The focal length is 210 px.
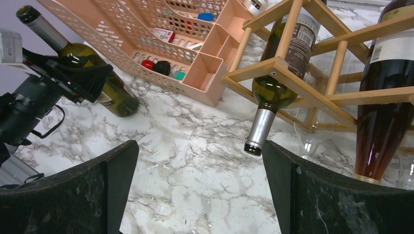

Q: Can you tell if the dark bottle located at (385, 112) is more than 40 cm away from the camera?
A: No.
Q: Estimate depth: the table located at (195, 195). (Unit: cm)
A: 46.4 cm.
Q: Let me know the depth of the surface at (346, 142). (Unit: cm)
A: 42.0 cm.
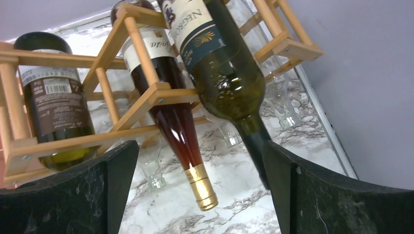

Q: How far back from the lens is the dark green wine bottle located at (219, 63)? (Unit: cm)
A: 20.9 cm.
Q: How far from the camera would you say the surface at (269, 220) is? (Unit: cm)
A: 40.5 cm.
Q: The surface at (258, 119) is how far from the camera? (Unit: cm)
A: 21.8 cm.
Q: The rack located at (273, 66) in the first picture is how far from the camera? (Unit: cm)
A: 25.2 cm.
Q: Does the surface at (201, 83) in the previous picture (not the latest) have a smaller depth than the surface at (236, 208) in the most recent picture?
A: No.
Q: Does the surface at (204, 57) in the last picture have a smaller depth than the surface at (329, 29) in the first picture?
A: Yes.
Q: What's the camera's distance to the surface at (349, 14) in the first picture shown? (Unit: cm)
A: 50.1 cm.
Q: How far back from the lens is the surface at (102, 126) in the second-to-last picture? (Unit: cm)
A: 58.6 cm.
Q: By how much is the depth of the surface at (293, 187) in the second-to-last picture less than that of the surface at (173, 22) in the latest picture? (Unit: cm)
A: 14.0 cm.
